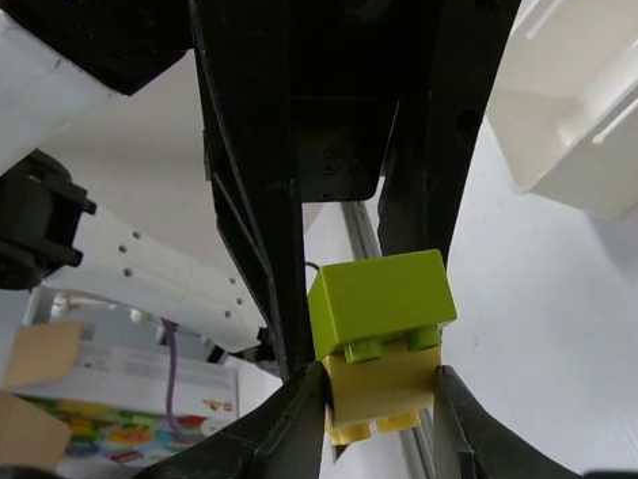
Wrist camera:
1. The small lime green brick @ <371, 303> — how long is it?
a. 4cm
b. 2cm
a.
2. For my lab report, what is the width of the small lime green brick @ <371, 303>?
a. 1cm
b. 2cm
b.
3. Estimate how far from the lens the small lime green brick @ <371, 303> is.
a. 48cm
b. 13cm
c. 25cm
b.
